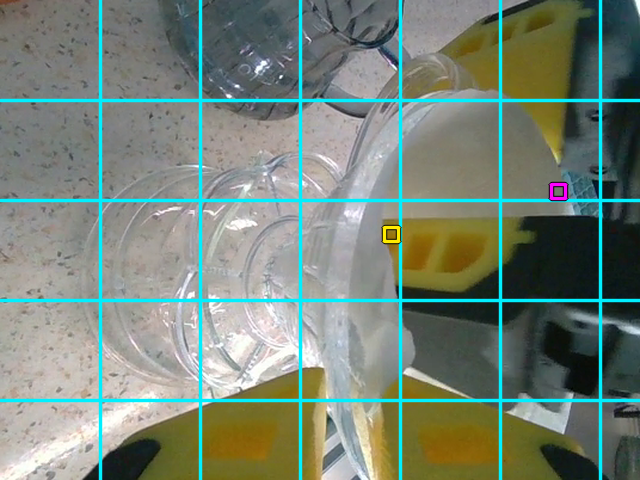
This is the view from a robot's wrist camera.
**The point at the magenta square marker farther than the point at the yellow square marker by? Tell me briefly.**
2.0 centimeters.

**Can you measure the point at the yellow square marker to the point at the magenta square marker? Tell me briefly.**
Best guess: 6.1 centimeters.

